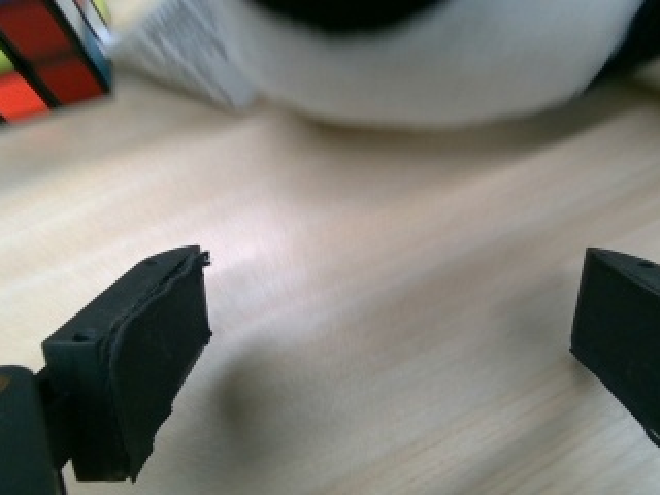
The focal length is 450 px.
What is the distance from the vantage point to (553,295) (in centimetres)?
10.9

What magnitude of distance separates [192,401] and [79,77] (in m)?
0.114

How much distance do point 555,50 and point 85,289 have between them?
0.128 metres

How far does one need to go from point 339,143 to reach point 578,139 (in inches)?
2.81

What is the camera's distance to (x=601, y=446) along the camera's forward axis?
9.4 cm

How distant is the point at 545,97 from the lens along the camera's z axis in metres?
0.094

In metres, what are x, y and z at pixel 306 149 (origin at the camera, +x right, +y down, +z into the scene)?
(-0.007, -0.030, 0.140)

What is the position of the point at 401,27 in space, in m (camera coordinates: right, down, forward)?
(0.013, -0.039, 0.078)

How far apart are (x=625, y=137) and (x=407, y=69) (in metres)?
0.083

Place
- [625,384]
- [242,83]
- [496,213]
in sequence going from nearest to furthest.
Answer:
[625,384] → [496,213] → [242,83]

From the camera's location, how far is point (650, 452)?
0.092 m

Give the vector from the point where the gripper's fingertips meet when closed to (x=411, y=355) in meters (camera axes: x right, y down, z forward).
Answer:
(0.005, 0.019, -0.005)

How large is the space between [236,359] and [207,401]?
0.45 inches

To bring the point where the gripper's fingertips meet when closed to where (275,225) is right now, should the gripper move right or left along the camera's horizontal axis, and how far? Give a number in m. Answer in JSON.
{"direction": "left", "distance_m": 0.030}

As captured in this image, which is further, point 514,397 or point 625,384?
point 514,397

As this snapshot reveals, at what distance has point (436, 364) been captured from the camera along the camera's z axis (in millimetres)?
106

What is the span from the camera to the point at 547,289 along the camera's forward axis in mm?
110

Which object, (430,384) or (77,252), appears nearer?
(430,384)

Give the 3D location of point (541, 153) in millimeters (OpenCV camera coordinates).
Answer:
(62, -27, 128)

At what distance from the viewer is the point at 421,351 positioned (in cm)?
10.7

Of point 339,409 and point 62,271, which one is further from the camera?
point 62,271

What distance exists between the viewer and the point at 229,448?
104 mm

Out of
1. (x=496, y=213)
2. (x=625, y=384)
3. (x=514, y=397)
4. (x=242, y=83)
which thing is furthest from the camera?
(x=242, y=83)

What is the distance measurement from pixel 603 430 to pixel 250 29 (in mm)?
115

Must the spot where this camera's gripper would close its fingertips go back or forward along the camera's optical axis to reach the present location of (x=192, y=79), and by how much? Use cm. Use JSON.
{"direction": "forward", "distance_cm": 3.1}

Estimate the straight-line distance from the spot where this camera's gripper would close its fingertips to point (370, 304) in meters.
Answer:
0.008

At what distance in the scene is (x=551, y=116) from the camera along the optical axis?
0.134m
